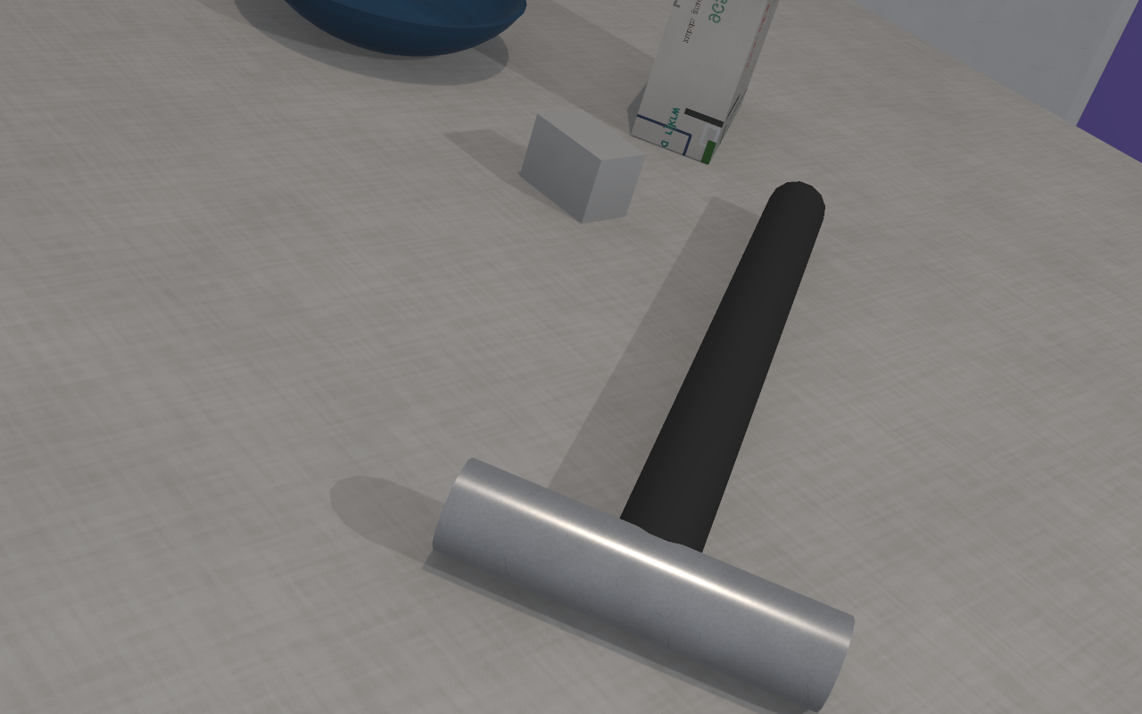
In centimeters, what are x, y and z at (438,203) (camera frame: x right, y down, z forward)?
(-5.2, -6.0, 56.5)

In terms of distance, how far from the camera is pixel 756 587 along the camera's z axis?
37.6 centimetres

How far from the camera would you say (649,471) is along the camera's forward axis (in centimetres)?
41.7

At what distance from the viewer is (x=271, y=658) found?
34.5 centimetres

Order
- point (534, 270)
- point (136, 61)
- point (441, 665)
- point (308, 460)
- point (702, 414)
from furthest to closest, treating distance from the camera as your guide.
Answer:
point (136, 61), point (534, 270), point (702, 414), point (308, 460), point (441, 665)

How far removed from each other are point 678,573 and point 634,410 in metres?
0.113

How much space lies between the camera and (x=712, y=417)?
441mm

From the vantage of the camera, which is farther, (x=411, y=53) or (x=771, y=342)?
(x=411, y=53)

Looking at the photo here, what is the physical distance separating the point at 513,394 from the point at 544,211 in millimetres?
137

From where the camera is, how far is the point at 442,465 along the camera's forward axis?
16.79 inches

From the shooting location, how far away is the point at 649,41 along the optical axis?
79.6 cm

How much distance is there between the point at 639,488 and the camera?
16.14 inches

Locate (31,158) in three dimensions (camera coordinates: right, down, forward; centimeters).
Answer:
(-19.0, -7.0, 50.9)

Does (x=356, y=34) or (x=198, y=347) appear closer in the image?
(x=198, y=347)

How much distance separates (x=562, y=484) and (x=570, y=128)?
0.664ft

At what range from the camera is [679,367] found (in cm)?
51.2

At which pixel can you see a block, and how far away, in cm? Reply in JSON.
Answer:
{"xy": [582, 165], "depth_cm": 57.9}

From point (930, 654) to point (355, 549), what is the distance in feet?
0.549
